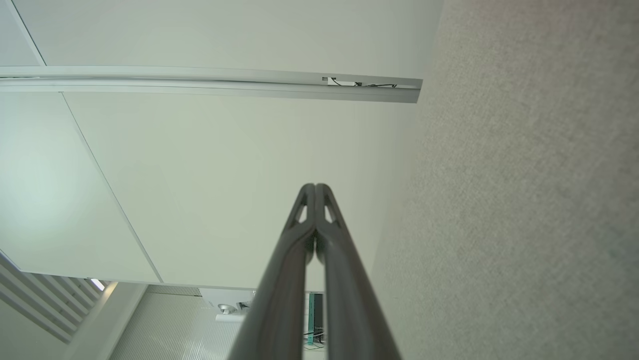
between the point at (315, 57) and the point at (554, 226) which is further from camera point at (315, 57)
From the camera, how far is the point at (561, 230)? Answer in mm. Just the number. 130
Any idea how far the point at (561, 230) is from the point at (554, 226)? Answer in mm. Just the number. 4
Tell me the distance from the camera to the point at (192, 100). Answer in mm. Just the number. 674
Tell me which of the point at (470, 95) and the point at (532, 256) is more distant from the lens. point at (470, 95)
